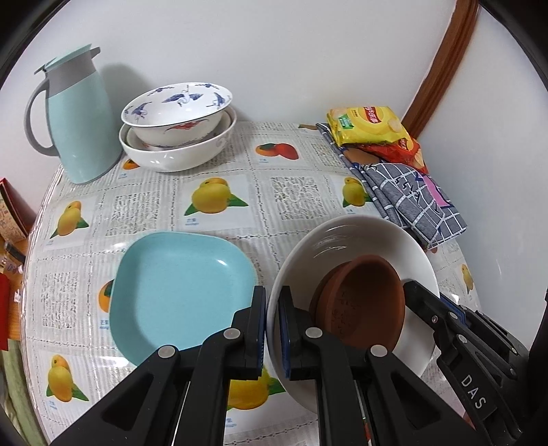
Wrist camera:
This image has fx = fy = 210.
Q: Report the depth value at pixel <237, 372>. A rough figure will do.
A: 7 cm.
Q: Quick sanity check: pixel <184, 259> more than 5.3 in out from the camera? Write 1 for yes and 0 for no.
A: 1
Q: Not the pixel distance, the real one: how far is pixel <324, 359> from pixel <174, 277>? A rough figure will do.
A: 19 cm.
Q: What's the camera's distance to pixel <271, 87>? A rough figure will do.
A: 37 cm.
